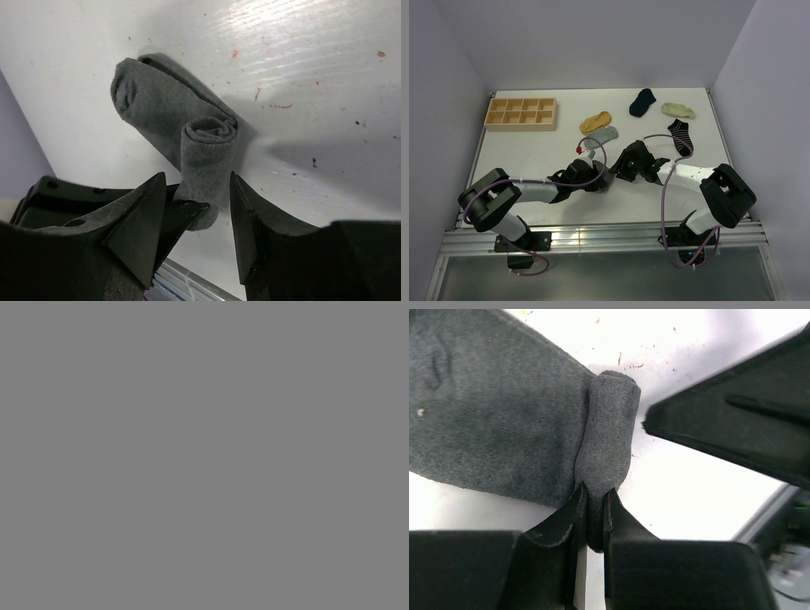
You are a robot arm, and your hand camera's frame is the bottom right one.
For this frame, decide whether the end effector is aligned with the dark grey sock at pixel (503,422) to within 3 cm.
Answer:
no
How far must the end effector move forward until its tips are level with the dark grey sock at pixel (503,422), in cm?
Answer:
1.7 cm
